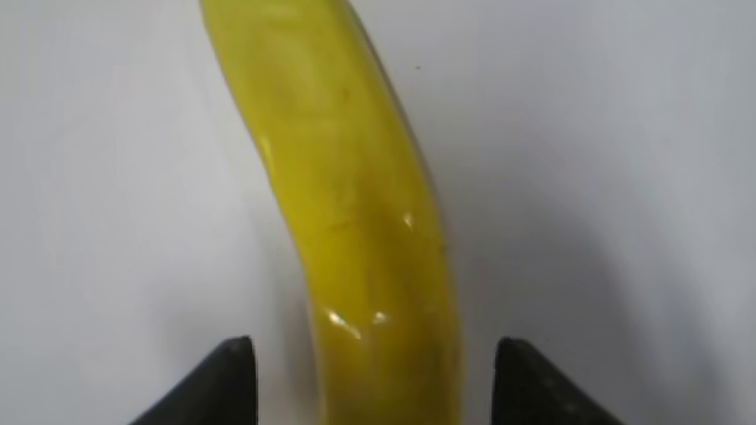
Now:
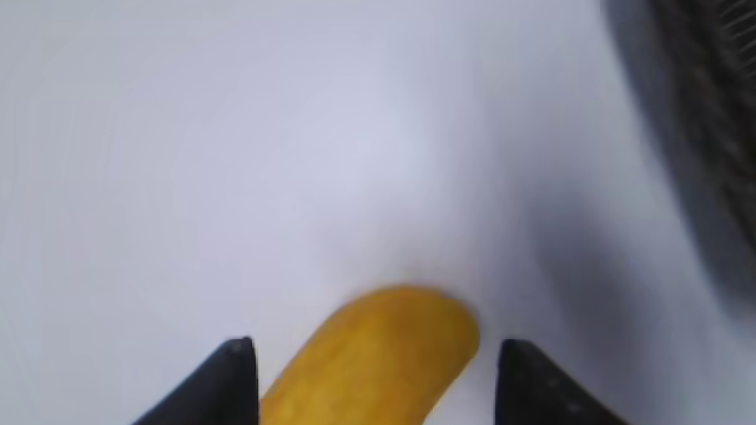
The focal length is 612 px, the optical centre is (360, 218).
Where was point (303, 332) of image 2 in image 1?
out of view
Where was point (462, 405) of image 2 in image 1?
out of view
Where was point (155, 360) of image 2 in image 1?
out of view
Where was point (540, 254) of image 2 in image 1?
out of view
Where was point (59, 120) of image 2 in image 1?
out of view
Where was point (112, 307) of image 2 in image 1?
out of view
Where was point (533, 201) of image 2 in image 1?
out of view
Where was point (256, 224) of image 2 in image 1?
out of view
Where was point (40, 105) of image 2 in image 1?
out of view
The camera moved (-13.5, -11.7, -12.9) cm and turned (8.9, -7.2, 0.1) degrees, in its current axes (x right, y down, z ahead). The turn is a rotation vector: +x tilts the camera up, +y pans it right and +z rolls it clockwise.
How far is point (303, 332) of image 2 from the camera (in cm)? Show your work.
Match in image 1: out of view, so can't triangulate
Estimated depth ≈ 27.8 cm
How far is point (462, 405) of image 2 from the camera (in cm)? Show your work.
Match in image 1: out of view, so can't triangulate
Estimated depth ≈ 27.4 cm
